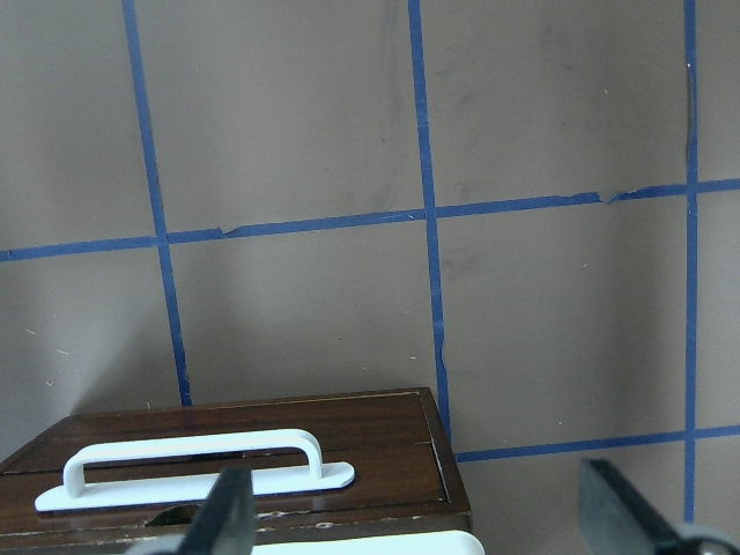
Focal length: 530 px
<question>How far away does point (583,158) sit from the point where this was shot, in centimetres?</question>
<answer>47.7 cm</answer>
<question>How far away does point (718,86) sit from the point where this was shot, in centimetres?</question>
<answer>46.8 cm</answer>
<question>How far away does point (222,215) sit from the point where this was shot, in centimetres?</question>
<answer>48.1 cm</answer>
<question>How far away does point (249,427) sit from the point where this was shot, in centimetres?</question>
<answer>44.6 cm</answer>
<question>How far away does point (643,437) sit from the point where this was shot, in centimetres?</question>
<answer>51.7 cm</answer>
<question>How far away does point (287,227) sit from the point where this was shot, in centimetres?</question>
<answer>48.3 cm</answer>
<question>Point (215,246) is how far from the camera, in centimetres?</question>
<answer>48.5 cm</answer>
